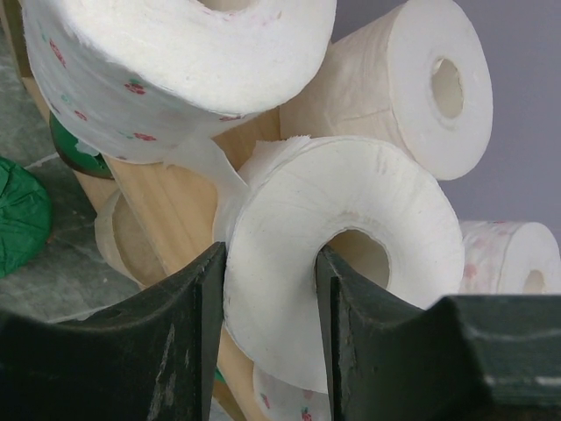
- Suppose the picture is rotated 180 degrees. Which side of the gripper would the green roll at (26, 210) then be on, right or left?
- Right
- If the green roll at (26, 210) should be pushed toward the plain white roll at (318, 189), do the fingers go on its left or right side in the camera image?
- Left
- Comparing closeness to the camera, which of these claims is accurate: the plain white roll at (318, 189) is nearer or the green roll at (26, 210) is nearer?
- The plain white roll is nearer
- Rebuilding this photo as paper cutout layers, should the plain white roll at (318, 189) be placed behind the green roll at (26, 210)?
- No
